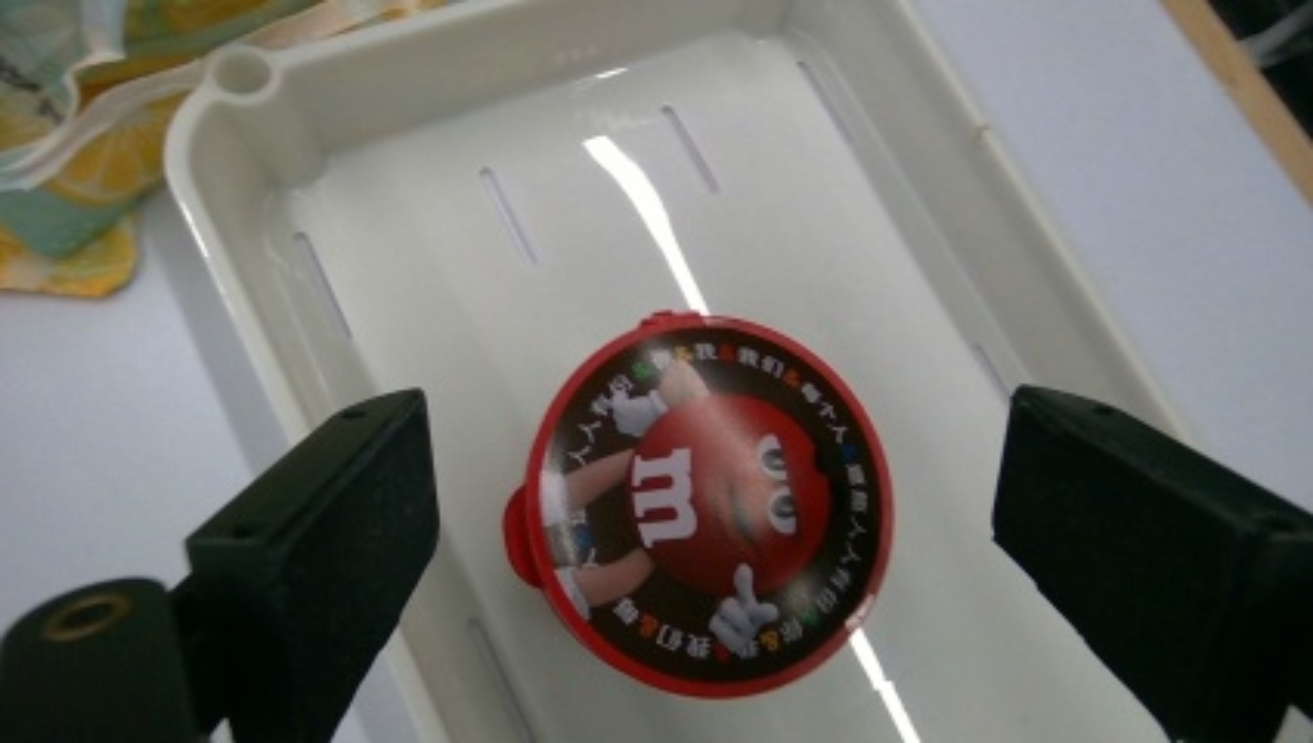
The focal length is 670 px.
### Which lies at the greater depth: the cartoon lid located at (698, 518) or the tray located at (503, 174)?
tray

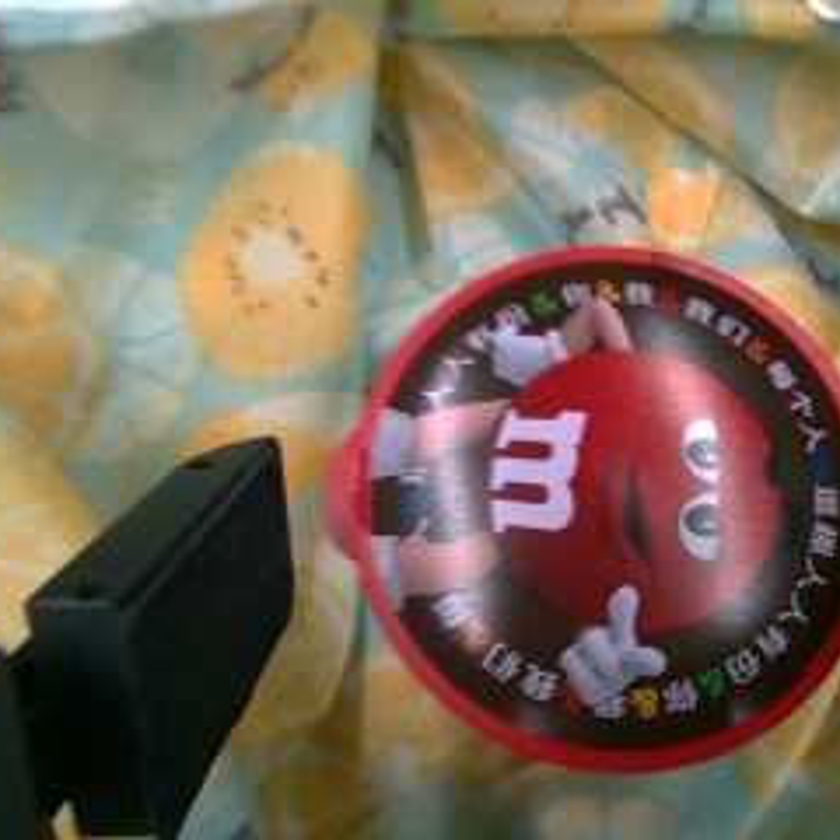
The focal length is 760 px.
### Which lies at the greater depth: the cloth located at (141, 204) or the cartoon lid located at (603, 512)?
cloth

